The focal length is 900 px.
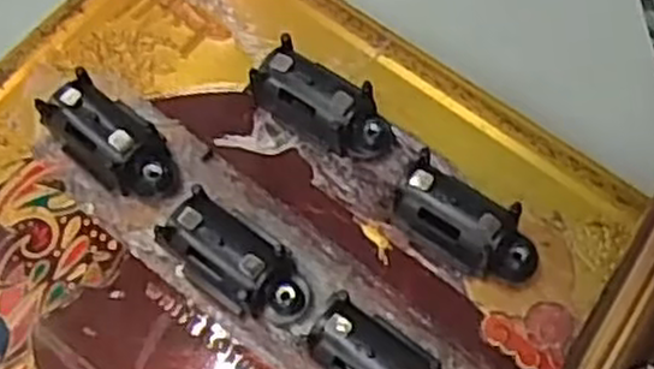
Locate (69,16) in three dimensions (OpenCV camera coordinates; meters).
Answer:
(-0.066, -0.043, 0.234)

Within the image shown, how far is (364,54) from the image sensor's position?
0.734 feet

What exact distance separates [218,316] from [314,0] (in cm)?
8.6

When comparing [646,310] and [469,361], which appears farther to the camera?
[469,361]

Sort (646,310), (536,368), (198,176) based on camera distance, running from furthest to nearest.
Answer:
(198,176), (536,368), (646,310)

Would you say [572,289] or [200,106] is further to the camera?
[200,106]

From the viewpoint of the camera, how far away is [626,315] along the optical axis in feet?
0.512

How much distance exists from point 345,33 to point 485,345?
0.086 m

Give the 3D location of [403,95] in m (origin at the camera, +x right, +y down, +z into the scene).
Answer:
(0.019, -0.022, 0.218)

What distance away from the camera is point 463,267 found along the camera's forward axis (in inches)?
7.70

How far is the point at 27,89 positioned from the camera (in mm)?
225

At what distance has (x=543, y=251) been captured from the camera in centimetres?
19.9

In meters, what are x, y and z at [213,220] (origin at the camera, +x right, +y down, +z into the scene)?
(-0.025, 0.008, 0.197)

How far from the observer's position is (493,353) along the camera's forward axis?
19.0 cm

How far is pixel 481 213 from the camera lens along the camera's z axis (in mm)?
190

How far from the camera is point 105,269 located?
205 mm

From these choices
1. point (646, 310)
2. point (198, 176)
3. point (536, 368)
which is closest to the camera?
point (646, 310)

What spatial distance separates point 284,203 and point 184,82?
0.043 metres

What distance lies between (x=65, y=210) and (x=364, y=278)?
0.235 feet

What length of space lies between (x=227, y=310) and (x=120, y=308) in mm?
24

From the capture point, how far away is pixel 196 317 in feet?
0.651
